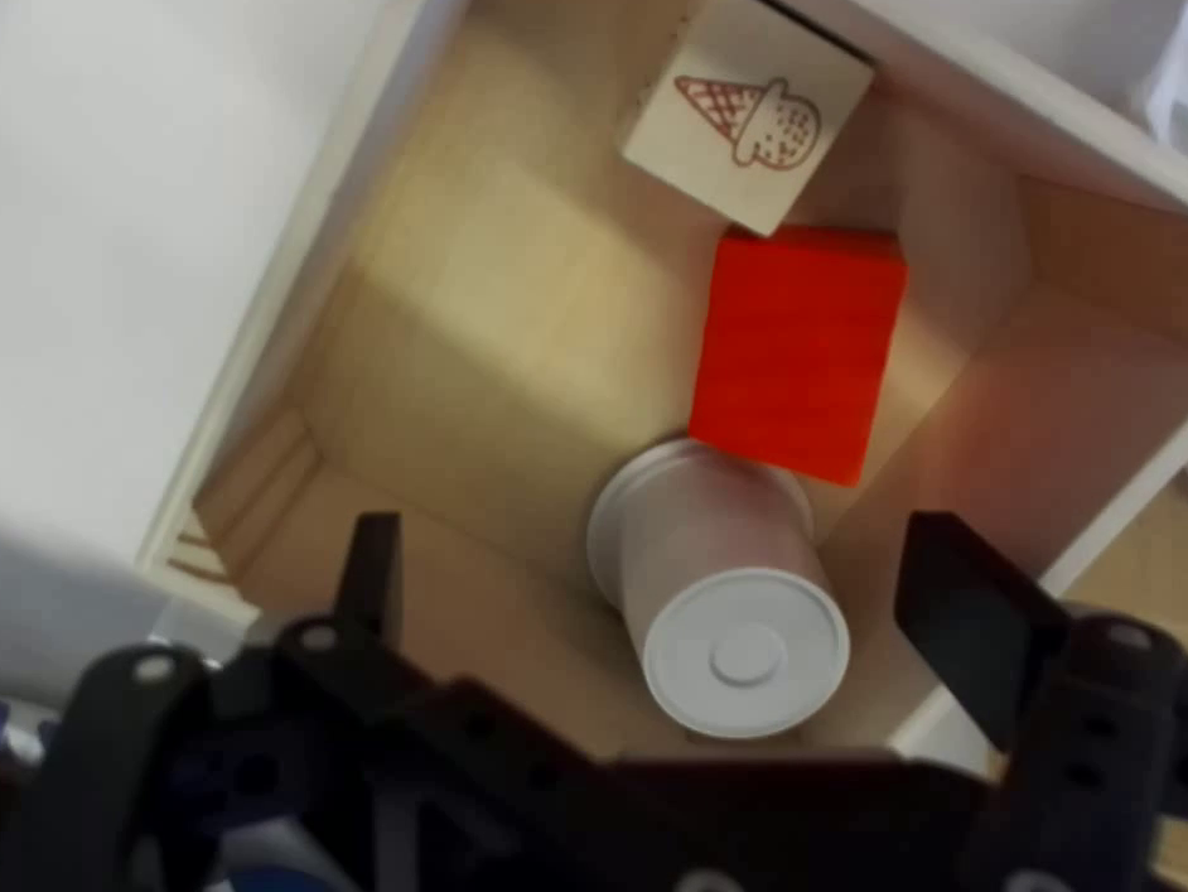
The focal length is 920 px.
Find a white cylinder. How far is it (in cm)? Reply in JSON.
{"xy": [743, 652], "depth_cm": 17.4}
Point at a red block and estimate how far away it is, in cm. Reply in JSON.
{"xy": [800, 350], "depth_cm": 17.8}
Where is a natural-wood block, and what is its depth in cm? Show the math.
Pixel: (749, 110)
Edge pixels: (667, 63), (824, 157)
Apparent span = √((824 − 667)² + (157 − 63)²) = 183 px
Real span ≈ 3.1 cm
Distance = focal length × real span / apparent span = 920 × 3.1 / 183 = 15.6 cm
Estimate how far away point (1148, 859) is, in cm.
7.3
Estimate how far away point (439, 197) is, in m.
0.193
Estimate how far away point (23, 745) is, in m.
0.208
